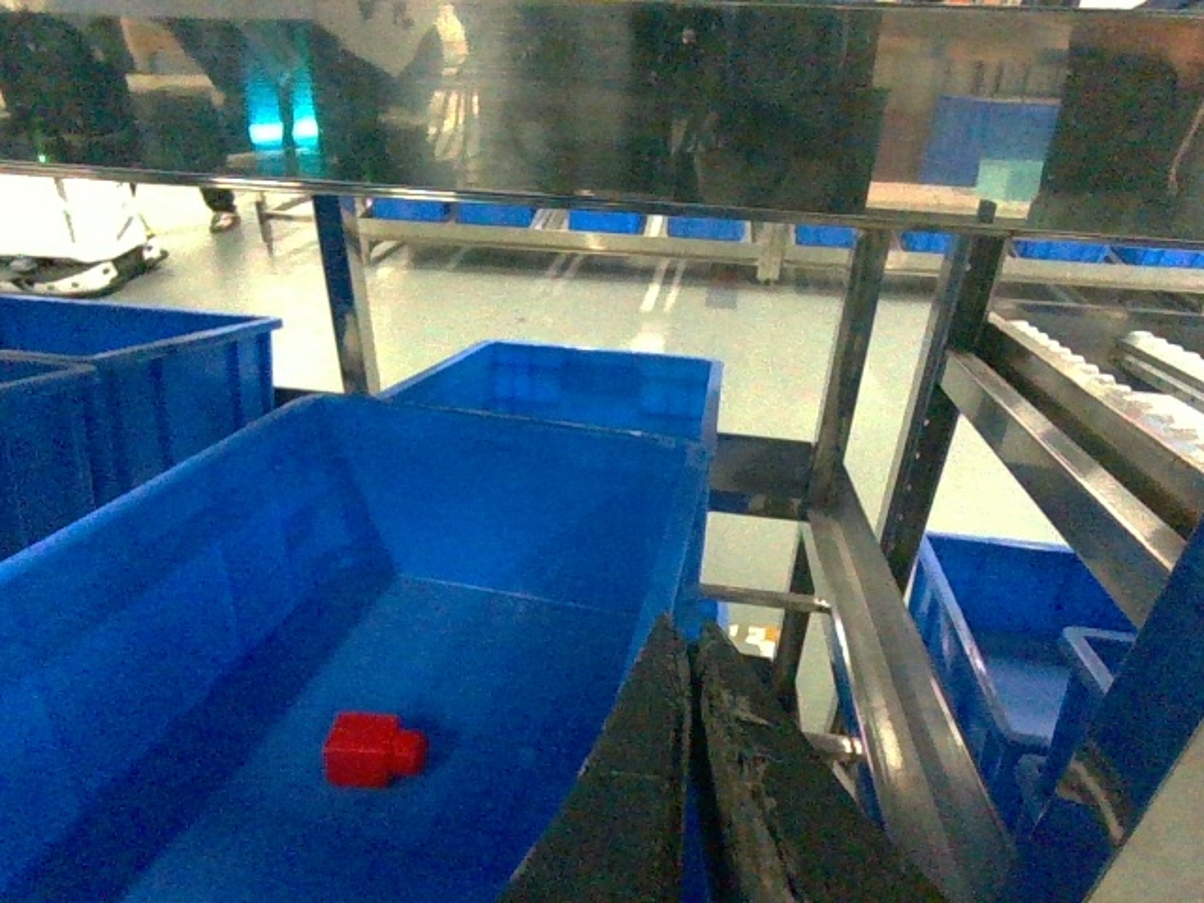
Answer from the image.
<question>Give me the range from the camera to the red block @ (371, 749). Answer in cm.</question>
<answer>45.2cm</answer>
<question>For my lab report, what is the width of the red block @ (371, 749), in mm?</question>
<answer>60mm</answer>
